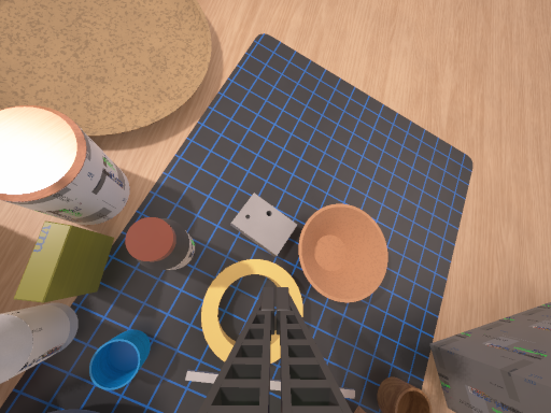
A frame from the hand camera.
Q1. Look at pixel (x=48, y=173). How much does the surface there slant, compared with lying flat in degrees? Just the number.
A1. 0

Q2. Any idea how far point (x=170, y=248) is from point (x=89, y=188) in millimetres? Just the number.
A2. 96

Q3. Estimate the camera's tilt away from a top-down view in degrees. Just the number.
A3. 19

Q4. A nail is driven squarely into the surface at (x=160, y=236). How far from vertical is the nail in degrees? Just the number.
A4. 0

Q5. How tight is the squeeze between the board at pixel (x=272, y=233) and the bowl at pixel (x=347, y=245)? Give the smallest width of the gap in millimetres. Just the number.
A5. 17

